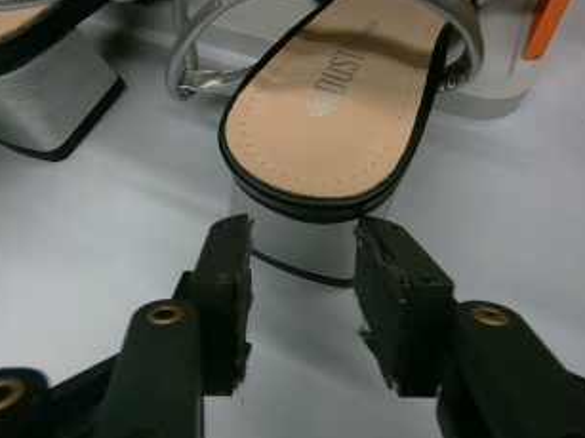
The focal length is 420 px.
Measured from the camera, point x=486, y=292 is 6 inches away.
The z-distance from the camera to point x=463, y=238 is 6 inches.
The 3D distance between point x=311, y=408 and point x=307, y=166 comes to 3 inches.
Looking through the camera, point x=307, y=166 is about 4 inches away.
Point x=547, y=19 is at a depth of 7 inches.
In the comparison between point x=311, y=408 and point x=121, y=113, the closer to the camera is point x=311, y=408.
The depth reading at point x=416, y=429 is 5 inches.
